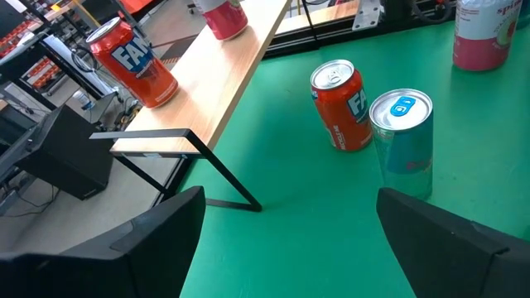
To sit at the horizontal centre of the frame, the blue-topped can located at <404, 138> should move left.
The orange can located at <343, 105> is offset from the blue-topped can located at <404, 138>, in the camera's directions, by 28 millimeters left, 45 millimeters up and 94 millimeters forward.
